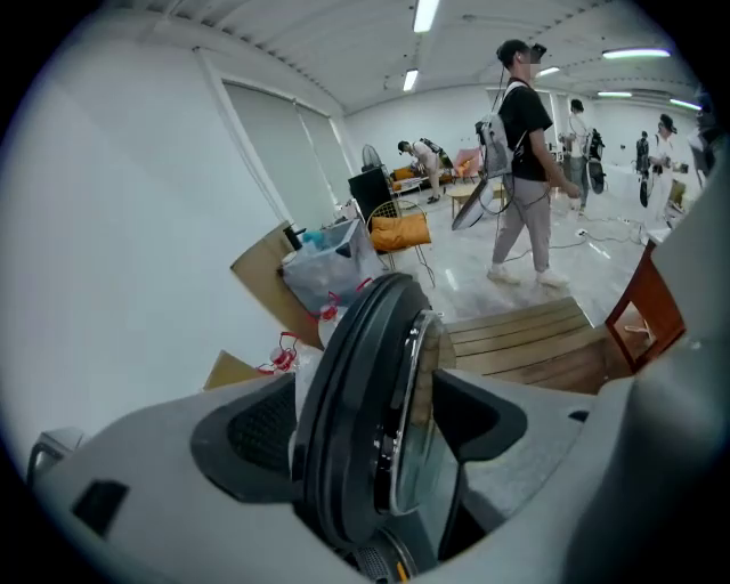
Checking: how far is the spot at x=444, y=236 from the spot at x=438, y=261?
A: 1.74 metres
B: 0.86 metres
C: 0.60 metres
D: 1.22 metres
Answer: C
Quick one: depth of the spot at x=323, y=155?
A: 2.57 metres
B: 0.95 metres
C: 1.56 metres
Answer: A
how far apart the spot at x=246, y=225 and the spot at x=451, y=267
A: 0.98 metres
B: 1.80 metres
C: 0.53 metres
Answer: B
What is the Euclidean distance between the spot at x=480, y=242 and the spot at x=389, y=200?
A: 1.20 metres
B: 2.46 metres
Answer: A
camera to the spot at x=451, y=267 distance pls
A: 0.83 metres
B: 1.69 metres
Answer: B
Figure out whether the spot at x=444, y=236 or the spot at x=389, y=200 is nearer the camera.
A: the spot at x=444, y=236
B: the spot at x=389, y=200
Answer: B
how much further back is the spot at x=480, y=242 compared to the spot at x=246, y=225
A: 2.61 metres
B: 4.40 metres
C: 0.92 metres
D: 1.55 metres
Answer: C
